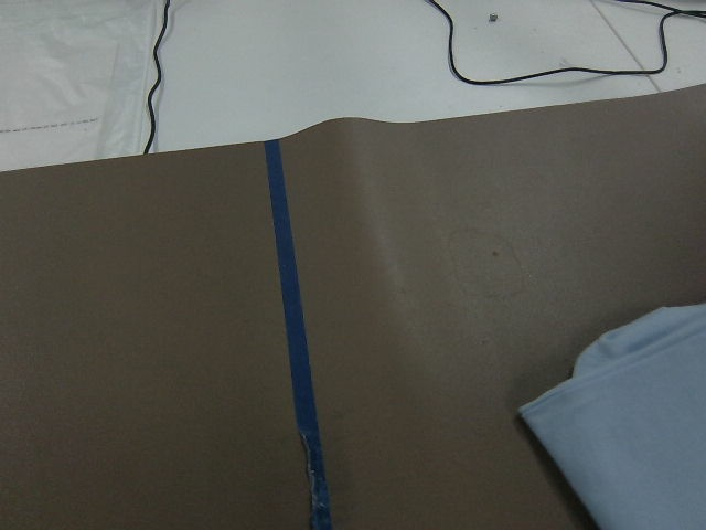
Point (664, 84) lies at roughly 545mm from the camera.
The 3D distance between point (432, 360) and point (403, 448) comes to 47mm.
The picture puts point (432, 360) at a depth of 265mm.
